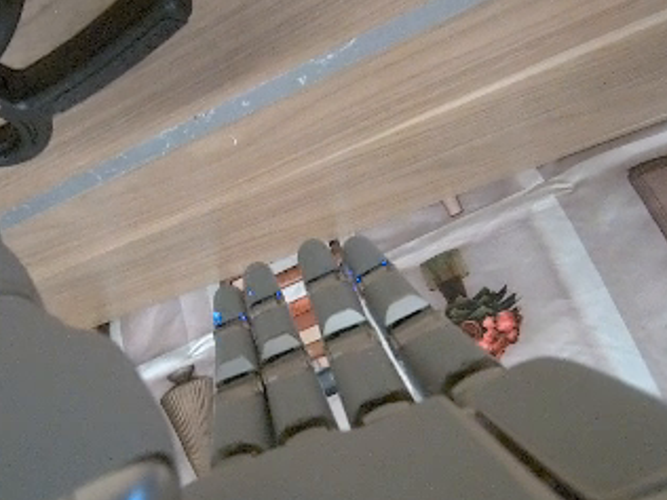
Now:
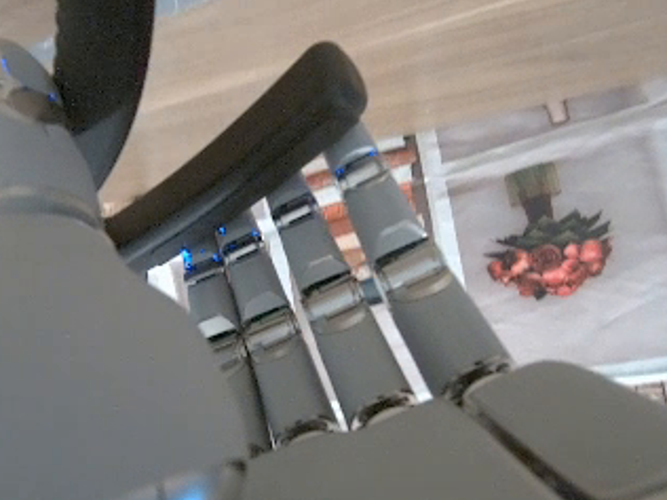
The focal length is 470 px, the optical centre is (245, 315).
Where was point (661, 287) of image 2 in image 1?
[571, 345]
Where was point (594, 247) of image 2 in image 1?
[507, 317]
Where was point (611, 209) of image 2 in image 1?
[513, 283]
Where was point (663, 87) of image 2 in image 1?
[533, 175]
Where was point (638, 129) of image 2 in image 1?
[521, 212]
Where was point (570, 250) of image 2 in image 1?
[488, 322]
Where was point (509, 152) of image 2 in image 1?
[420, 245]
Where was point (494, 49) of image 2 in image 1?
[380, 169]
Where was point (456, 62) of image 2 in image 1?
[352, 182]
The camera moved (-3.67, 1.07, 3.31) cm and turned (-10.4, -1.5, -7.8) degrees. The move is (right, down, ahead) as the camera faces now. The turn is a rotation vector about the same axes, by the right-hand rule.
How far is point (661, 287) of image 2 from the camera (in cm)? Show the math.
Same point in image 1: (571, 345)
Lens distortion: small
Without the rotation = (571, 345) rotated by (10.4, 1.5, 7.8) degrees = (587, 305)
Shift in x = 587 - 661 = -74 px
Pixels from centre = 587 - 245 = 342 px
Depth = (focal length × move right - pixels from centre × move ahead) / shift = (470 × (-3.67) - 342 × 3.31) / (-74) = (-1724.9 - 1132.02) / (-74) = -2856.92 / (-74) = 38.6 cm
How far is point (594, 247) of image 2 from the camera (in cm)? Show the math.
Same point in image 1: (507, 317)
Lens distortion: small
Without the rotation = (507, 317) rotated by (10.4, 1.5, 7.8) degrees = (529, 268)
Shift in x = 529 - 594 = -65 px
Pixels from centre = 529 - 245 = 284 px
Depth = (focal length × move right - pixels from centre × move ahead) / shift = (470 × (-3.67) - 284 × 3.31) / (-65) = (-1724.9 - 940.04) / (-65) = -2664.94 / (-65) = 41.0 cm
